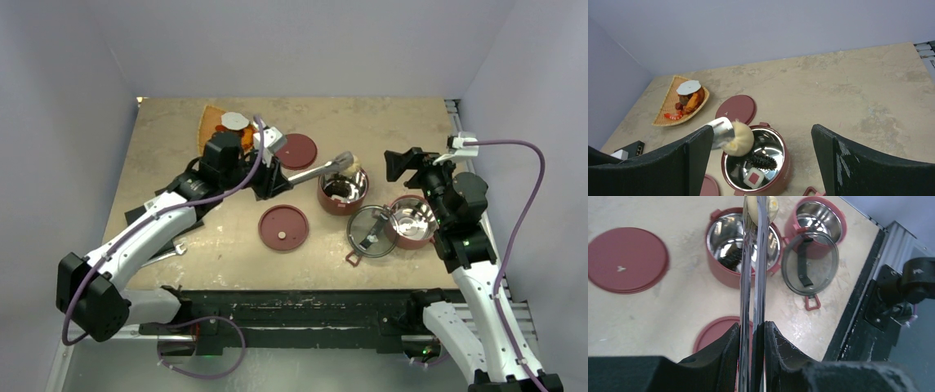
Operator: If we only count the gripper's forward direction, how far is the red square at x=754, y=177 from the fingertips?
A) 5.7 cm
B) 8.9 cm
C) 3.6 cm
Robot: B
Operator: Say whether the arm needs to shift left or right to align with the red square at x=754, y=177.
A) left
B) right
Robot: A
